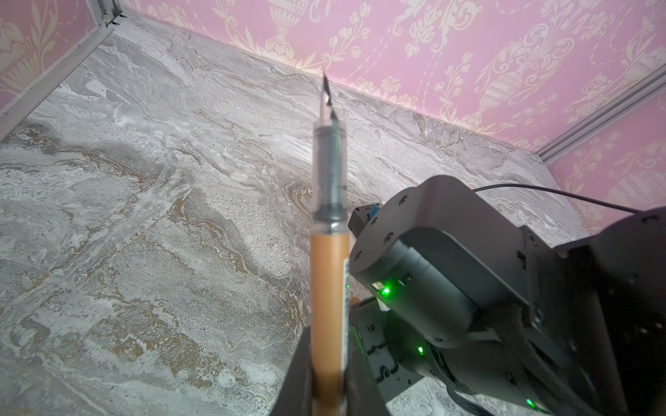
What is the distance between the surface at 79,232 and the surface at 59,128, measured point to point? Measure in m.
Answer: 0.143
What is the distance between the surface at 586,216 and the surface at 187,379, measured point to point? Measure in m.
Answer: 0.970
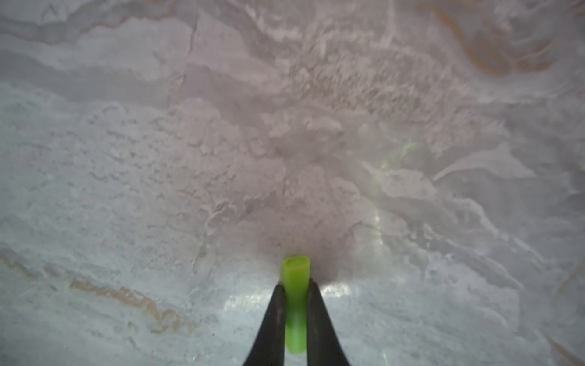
What is the distance between the surface at 522,294 and the surface at 446,37, measured point to point? Measure in m.
Answer: 0.110
What is the distance between the surface at 59,287 and the surface at 522,290, measured point to point? Measure in m.
Answer: 0.232
